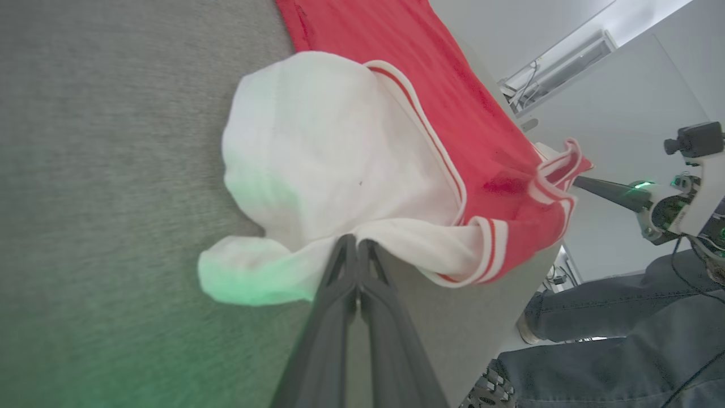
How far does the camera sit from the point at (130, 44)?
5 in, roughly.
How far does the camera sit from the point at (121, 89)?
4 in, roughly.
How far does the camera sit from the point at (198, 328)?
4 in, roughly.
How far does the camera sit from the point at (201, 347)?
4 in, roughly.
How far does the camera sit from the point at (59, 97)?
4 in, roughly.
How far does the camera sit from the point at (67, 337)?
3 in, roughly.
